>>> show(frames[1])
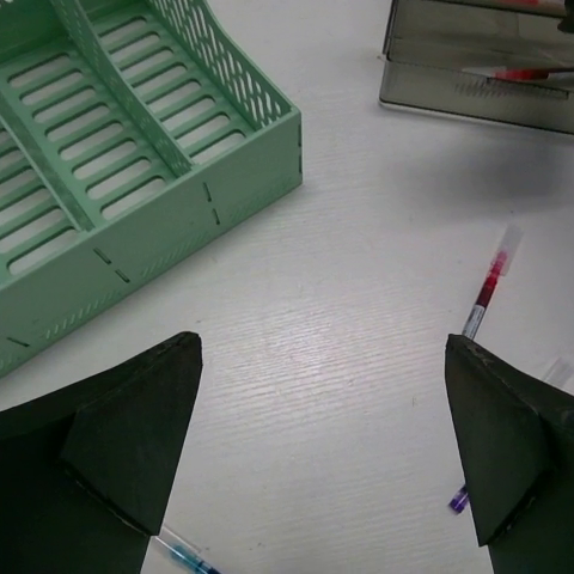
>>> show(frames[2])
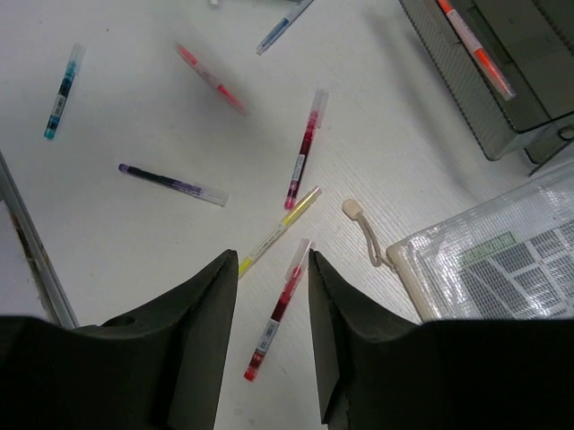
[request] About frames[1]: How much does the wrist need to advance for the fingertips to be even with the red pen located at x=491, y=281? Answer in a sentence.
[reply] The fingertips would draw level with the red pen located at x=491, y=281 after a forward move of 16.5 centimeters.
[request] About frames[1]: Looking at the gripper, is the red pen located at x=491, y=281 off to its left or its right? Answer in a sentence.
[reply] To bring the tool in line with the red pen located at x=491, y=281, nudge it right.
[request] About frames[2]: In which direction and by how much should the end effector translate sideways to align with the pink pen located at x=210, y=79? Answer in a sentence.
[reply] The off-center distance of the pink pen located at x=210, y=79 from the gripper centerline is 8.9 centimeters to the left.
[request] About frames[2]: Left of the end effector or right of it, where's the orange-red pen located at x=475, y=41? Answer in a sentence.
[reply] To center on the orange-red pen located at x=475, y=41, the arm must translate right.
